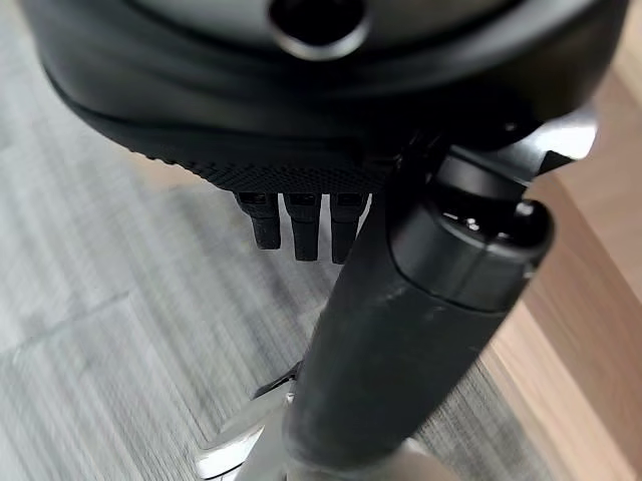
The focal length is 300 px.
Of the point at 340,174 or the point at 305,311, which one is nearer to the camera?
the point at 340,174

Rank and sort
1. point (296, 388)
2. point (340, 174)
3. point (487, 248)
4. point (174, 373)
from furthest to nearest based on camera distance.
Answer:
point (174, 373) → point (296, 388) → point (340, 174) → point (487, 248)

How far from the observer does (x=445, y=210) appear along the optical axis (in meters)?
0.054

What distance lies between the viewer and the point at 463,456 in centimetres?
47.7

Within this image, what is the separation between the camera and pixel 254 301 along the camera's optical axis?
498mm

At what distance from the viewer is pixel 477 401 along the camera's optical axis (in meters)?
0.498

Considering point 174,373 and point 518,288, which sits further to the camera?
point 174,373

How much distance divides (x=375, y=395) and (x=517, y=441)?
0.572 metres

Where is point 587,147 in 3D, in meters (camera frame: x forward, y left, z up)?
(0.051, -0.043, 0.018)

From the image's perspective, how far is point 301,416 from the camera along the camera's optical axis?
0.097 m

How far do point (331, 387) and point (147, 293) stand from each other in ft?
1.645

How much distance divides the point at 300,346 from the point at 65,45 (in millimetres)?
483

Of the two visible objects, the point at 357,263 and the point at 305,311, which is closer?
the point at 357,263

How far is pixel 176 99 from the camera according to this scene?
1.92 inches

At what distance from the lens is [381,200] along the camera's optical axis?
6.6 centimetres

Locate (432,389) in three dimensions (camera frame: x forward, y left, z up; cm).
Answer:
(7.1, -2.3, -3.2)

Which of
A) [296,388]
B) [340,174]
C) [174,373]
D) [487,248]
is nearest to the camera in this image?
[487,248]

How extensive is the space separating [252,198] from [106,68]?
8.0cm

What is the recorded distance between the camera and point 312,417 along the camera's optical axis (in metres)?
0.093

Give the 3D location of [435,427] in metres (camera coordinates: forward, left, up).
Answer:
(0.483, -0.159, -0.280)

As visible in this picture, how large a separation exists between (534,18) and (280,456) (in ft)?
0.551

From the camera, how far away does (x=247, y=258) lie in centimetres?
51.1

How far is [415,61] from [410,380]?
6.3 cm
